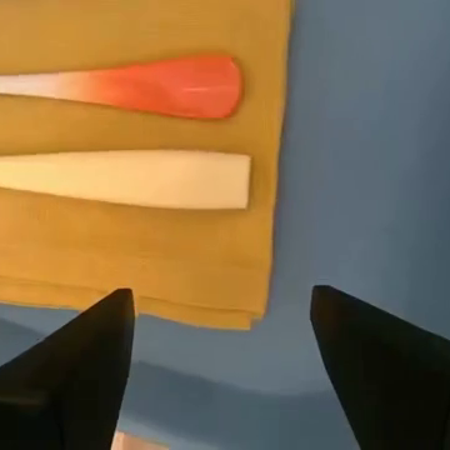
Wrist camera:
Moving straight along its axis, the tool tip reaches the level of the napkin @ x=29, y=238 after 0.047 m.
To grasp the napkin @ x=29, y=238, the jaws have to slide left.
